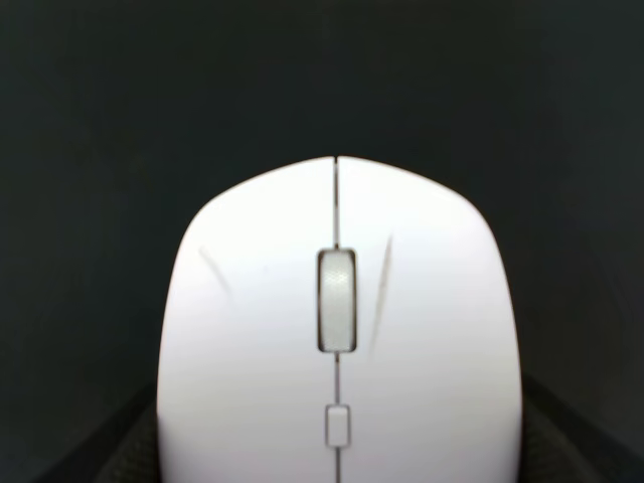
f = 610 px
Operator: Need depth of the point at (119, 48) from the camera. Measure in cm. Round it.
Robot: around 12 centimetres
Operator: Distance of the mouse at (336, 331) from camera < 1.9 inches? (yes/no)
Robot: no
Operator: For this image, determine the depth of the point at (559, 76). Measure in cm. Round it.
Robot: around 13 centimetres
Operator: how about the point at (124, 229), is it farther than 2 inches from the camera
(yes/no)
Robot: yes
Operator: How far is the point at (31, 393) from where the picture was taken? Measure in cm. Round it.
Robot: around 13 centimetres
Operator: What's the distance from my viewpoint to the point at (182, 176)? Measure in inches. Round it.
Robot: around 5 inches
